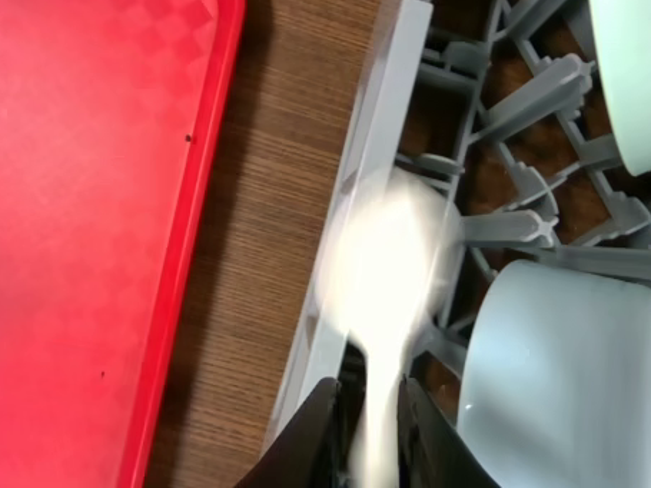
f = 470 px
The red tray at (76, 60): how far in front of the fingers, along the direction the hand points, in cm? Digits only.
15.9
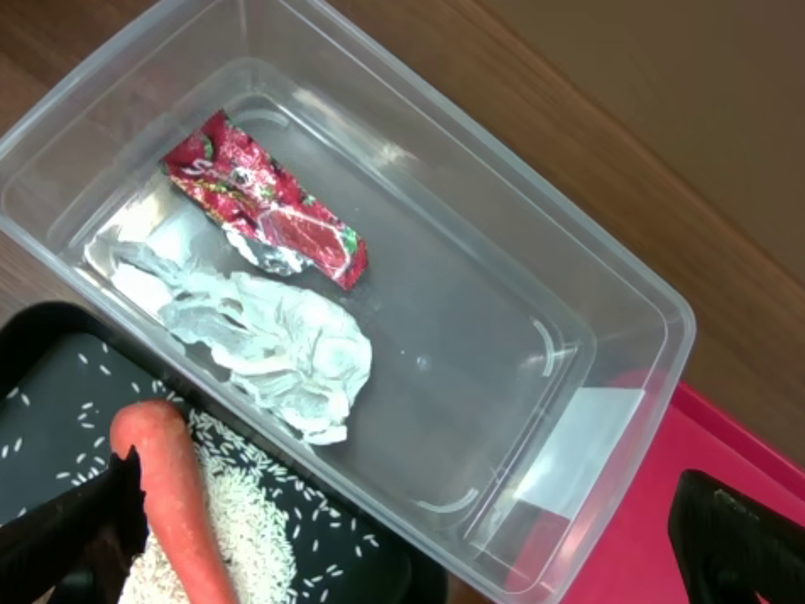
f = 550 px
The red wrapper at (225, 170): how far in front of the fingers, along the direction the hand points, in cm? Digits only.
27.6
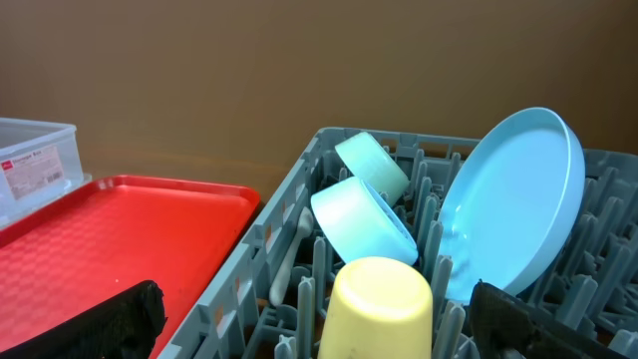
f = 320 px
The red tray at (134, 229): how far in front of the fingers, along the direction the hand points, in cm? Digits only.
30.0
